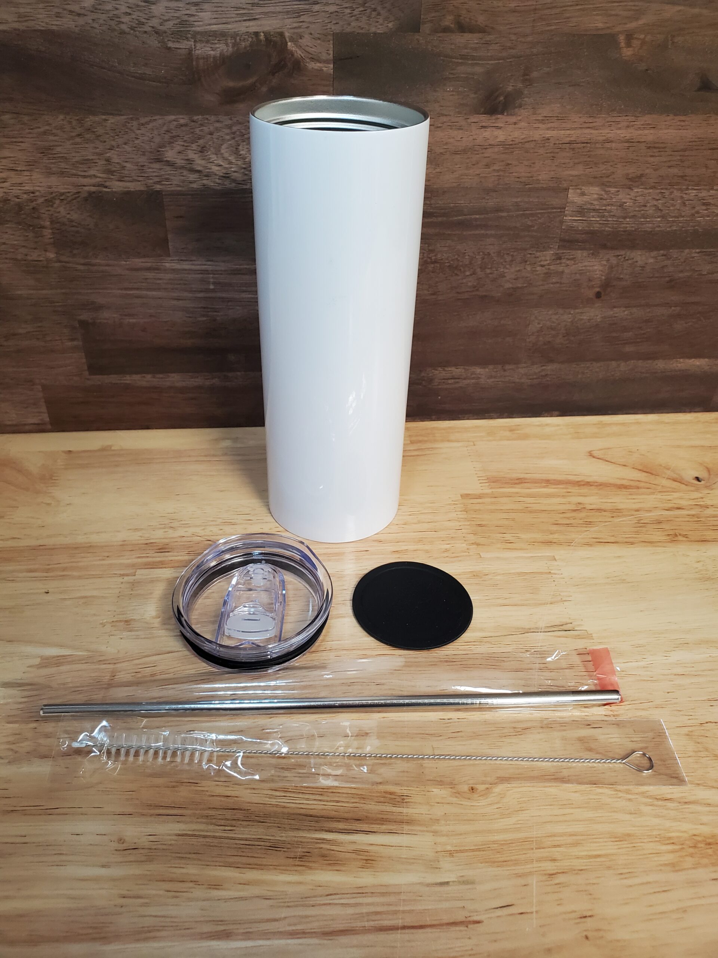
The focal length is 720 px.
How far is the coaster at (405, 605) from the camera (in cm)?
35.1
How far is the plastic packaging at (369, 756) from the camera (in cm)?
28.7
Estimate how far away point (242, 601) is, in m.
0.33
